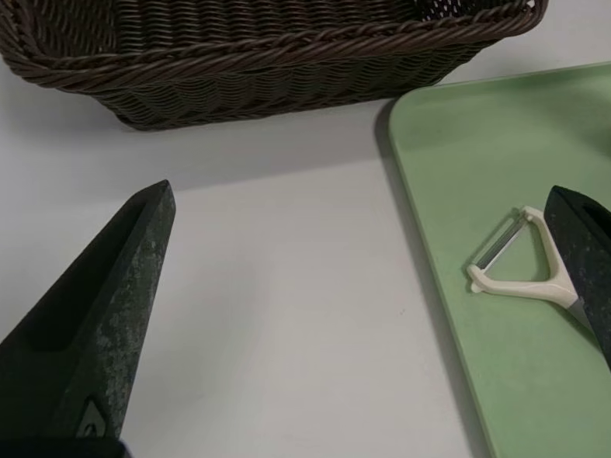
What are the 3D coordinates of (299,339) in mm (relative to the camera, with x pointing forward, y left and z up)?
(291, 3, -63)

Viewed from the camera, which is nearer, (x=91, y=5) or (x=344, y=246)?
(x=344, y=246)

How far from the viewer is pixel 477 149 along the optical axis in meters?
0.343

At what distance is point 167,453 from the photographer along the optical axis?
0.869 feet

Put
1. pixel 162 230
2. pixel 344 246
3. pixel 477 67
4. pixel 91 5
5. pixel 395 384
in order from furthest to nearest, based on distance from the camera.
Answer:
pixel 477 67 → pixel 91 5 → pixel 344 246 → pixel 395 384 → pixel 162 230

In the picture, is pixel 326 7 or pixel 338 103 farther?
pixel 326 7

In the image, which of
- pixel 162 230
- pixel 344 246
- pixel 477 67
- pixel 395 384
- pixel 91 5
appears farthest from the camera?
pixel 477 67

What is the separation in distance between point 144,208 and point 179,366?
19.6 cm

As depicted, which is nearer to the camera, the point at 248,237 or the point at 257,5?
the point at 248,237

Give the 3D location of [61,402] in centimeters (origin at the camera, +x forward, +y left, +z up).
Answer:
(6.8, 3.2, -2.3)

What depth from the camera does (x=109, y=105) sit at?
30.1 centimetres

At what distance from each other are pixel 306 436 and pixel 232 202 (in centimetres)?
14.8

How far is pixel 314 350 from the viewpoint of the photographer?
0.288 meters

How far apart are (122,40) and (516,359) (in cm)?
34.0

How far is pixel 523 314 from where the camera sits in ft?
0.970

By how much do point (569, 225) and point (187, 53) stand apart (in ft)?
0.661

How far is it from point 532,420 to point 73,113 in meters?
0.353

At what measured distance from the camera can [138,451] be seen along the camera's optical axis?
266mm

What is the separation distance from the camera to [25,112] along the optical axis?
0.354m

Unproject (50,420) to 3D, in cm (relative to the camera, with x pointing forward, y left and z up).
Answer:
(6.5, 3.3, -2.4)

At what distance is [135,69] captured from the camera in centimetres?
24.4

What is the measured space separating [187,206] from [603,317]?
0.873ft

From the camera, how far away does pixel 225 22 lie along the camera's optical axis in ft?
1.220
